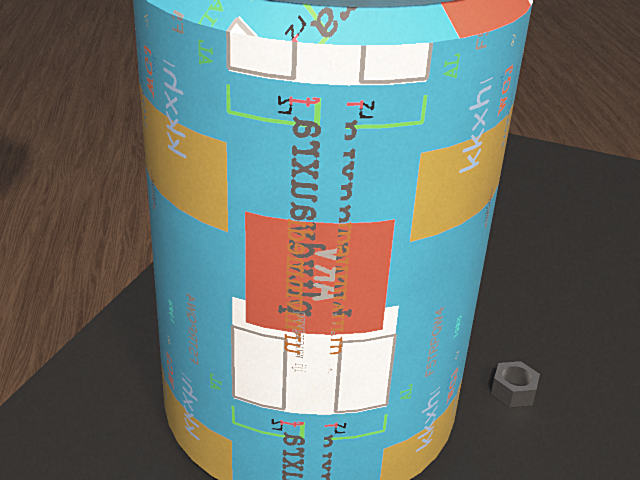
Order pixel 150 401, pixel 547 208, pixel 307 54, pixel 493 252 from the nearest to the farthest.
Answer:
pixel 307 54 → pixel 150 401 → pixel 493 252 → pixel 547 208

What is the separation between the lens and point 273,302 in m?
0.176

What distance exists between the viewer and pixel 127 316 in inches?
11.00

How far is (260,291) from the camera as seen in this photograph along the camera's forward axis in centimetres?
17.5

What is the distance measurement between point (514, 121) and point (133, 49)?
0.841 m

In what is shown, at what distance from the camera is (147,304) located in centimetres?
28.5

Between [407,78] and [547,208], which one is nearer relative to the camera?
[407,78]

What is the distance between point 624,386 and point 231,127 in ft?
0.552

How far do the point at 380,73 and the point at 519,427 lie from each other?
0.451 feet

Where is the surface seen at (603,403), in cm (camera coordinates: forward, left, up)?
(25.4, -8.7, -5.0)

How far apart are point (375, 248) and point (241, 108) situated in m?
0.040

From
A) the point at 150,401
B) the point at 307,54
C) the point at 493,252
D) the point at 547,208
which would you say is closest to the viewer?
the point at 307,54

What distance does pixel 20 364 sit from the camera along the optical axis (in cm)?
95.6

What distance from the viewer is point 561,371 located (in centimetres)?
26.6

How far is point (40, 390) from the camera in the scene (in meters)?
0.248

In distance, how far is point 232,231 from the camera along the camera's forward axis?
0.558ft

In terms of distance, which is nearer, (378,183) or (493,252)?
(378,183)

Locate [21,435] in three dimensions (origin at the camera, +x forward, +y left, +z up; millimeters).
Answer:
(233, 84, -55)

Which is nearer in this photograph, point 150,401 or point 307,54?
point 307,54

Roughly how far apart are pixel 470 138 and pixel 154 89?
65 mm

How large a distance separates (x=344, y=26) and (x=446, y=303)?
0.073 metres

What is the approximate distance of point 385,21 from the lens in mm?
146

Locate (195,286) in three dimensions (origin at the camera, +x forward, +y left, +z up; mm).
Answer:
(185, 28, -10)
